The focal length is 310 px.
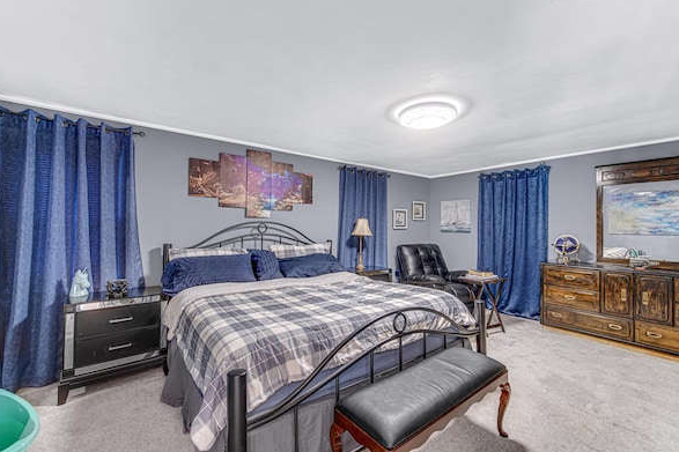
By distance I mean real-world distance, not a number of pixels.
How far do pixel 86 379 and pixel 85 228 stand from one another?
126cm

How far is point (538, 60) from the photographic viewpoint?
1.87 meters

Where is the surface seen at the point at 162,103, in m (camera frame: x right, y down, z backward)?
(-1.50, -1.04, -2.69)

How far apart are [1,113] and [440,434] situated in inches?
163

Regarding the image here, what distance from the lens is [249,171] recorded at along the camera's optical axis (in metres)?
3.93

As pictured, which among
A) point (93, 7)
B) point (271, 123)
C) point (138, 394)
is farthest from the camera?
point (271, 123)

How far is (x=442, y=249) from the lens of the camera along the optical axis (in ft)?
19.5

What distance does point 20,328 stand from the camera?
8.46ft

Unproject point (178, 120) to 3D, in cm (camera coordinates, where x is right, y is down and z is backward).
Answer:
(-159, -104, -313)

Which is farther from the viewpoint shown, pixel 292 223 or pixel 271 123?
pixel 292 223

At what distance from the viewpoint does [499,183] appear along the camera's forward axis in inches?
194

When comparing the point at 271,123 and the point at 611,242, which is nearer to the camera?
the point at 271,123

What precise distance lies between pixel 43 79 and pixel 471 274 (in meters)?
4.75

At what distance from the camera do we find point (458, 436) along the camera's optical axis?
198 cm

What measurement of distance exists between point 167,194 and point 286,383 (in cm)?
266

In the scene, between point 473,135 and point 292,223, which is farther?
point 292,223

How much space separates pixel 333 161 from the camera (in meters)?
4.74

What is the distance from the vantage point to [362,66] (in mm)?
1996

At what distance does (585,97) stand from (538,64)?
0.84 metres

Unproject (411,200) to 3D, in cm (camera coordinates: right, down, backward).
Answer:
(135, -48, -581)

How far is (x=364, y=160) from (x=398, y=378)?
354 cm

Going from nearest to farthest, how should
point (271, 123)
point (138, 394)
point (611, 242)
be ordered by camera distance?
point (138, 394) → point (271, 123) → point (611, 242)

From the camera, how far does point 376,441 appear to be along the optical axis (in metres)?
1.34
